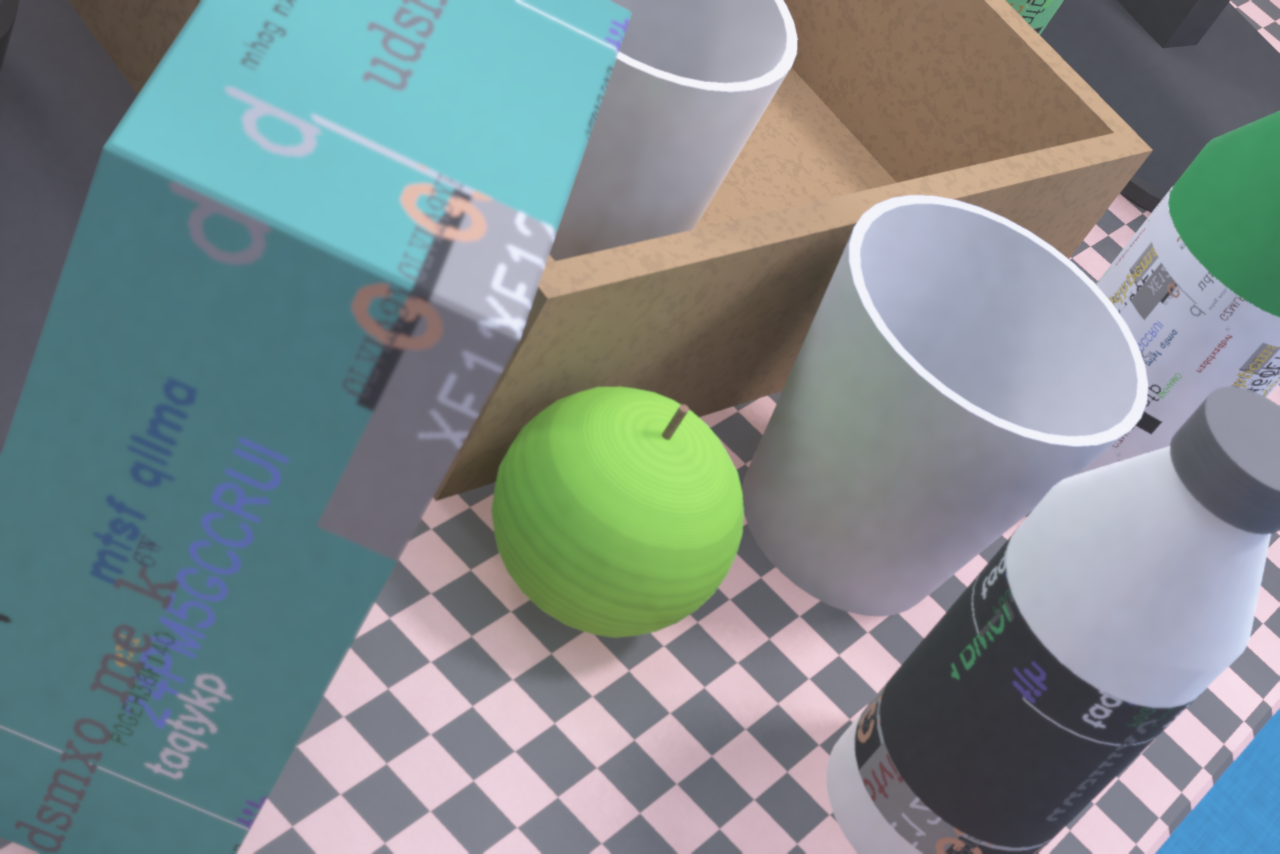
Tell me if the point at x=481, y=67 is farther away than the bottle at x=1070, y=646. Yes or no?
Answer:
no
Tell me if the cup at x=906, y=449 is farther away than the point at x=1091, y=269. Yes or no?
Answer:
no
Tell me if the point at x=158, y=75 is farther away than the point at x=718, y=238. Yes or no?
Answer:
no
Tell me if the point at x=306, y=352 is farther away than the point at x=871, y=318. Yes or no?
Answer:
no
Distance of the point at x=1206, y=676 from the lens in mm? Number only.
Answer:
457
So how far is the bottle at x=1070, y=646 from the cup at x=906, y=449 in mm? Number only.
Answer:
82
How distant is the point at x=1206, y=676 from the point at x=158, y=75 in mm? Number only.
Answer:
263
